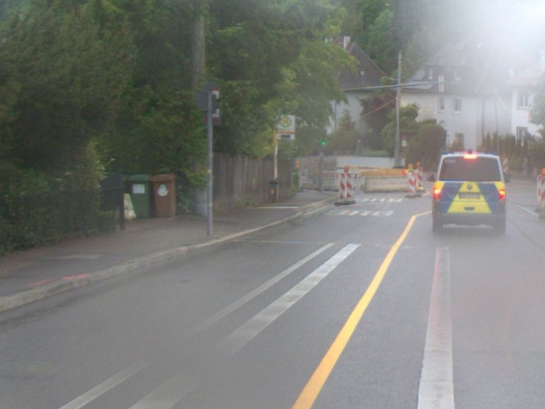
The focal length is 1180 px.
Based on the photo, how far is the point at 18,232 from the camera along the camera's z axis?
67.9ft

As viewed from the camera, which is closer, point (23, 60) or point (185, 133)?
point (23, 60)

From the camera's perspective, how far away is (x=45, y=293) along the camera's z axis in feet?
46.2

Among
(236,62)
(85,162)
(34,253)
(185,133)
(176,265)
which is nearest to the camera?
(176,265)

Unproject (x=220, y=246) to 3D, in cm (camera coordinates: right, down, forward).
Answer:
(-102, 78, 2375)

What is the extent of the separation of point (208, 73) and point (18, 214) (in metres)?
11.6

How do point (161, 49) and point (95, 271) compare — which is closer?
point (95, 271)

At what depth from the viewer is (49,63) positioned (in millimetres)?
20460

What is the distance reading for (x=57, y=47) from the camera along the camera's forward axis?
71.5 feet

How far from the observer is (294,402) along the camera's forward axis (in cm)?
805

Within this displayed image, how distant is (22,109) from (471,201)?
12.1 meters

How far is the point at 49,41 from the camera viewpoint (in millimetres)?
20841

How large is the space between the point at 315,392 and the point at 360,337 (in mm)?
2620

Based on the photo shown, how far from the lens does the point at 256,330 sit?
1159 cm

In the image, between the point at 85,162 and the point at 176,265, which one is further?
the point at 85,162

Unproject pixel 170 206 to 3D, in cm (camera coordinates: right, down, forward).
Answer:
(-261, 5, 3089)

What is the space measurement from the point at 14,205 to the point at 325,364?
12050 mm

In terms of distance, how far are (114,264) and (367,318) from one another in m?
6.03

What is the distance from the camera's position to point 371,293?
1527 centimetres

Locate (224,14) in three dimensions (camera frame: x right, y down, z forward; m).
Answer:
(-1.35, -5.05, 33.20)

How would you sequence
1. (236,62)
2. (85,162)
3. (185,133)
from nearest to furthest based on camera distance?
(85,162)
(185,133)
(236,62)

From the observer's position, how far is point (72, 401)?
8.21 metres

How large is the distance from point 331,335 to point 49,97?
32.7 feet
